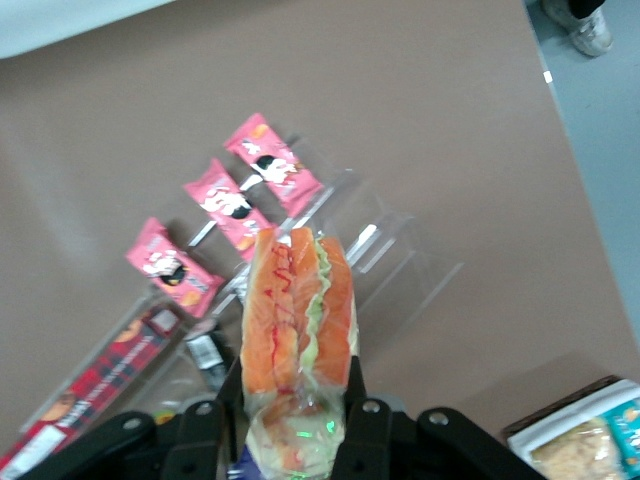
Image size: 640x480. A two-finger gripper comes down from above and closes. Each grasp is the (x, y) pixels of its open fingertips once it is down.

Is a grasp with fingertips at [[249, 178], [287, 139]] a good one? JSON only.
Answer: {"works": true}

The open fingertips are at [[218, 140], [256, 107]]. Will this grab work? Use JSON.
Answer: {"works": false, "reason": "slips"}

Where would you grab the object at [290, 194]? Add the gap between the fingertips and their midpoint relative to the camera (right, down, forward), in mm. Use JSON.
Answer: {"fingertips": [[255, 186], [296, 149]], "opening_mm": 70, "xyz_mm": [-61, -93, 490]}

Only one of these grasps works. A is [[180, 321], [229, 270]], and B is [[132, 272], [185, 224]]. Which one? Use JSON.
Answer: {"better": "B", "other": "off_balance"}

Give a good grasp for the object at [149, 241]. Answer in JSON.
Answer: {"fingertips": [[150, 281], [205, 252]]}

